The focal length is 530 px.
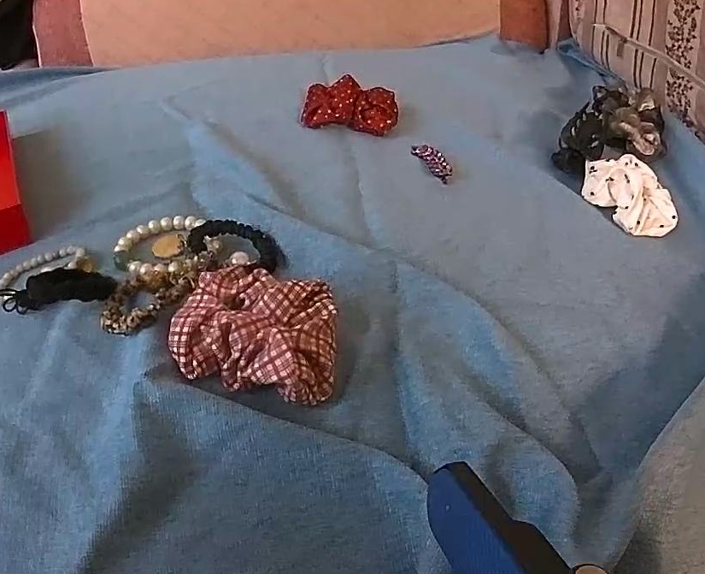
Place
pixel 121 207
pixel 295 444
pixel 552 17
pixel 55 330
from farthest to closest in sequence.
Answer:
pixel 552 17, pixel 121 207, pixel 55 330, pixel 295 444

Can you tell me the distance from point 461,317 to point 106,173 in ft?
1.040

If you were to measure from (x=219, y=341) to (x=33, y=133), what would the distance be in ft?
1.370

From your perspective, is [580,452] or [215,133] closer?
[580,452]

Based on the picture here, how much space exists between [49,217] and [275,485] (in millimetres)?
289

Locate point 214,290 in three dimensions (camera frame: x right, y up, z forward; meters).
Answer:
(-0.071, -0.002, 0.265)

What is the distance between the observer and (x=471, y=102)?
548mm

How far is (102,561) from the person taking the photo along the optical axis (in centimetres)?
17.7

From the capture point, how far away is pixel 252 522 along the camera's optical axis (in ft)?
0.662

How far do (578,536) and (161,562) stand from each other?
0.590 ft

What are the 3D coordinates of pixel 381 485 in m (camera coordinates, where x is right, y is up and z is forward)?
(0.015, -0.083, 0.213)

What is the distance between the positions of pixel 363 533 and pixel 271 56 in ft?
2.015

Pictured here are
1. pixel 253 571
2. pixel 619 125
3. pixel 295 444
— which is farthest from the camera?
pixel 619 125

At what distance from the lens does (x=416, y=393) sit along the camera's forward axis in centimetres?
25.1

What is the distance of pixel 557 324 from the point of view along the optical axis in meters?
0.296

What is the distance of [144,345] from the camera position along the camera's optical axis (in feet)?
0.821

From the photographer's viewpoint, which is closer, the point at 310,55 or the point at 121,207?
the point at 121,207

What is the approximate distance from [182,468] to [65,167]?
33.9cm

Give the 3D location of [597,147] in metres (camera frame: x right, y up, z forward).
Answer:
(0.233, 0.126, 0.437)

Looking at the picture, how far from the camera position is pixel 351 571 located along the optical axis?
0.193 metres

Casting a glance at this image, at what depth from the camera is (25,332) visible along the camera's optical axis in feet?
0.876

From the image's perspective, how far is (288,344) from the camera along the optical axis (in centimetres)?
23.5

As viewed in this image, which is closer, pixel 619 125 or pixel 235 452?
pixel 235 452
